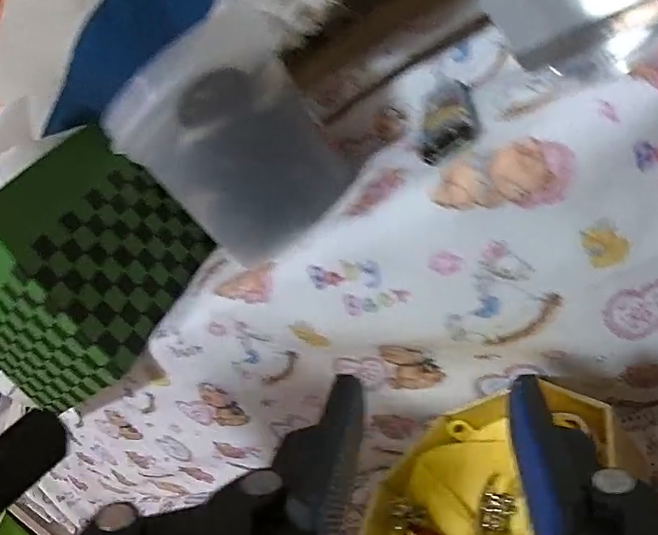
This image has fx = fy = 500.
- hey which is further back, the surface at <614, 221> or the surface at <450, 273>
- The surface at <450, 273>.
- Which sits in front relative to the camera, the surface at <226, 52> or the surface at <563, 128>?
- The surface at <563, 128>.
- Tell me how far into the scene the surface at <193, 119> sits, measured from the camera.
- 0.203 m.
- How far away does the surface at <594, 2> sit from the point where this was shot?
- 0.146 m.
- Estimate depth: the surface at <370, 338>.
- 0.210 m.
